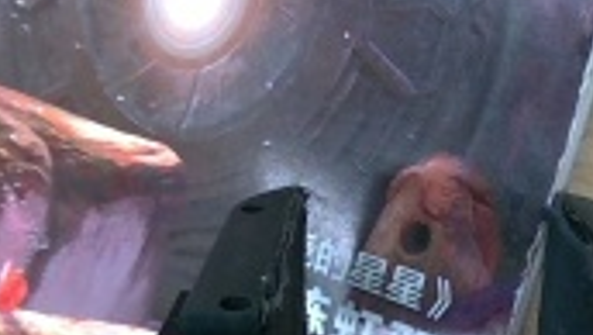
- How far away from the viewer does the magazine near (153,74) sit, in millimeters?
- 133 mm
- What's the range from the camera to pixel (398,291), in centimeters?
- 12.3 cm
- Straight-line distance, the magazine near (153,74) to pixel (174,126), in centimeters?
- 1.0 cm
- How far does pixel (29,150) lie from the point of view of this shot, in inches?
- 6.2 in
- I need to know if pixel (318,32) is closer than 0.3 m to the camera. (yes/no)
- Yes
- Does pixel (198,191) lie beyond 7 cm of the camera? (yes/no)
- Yes
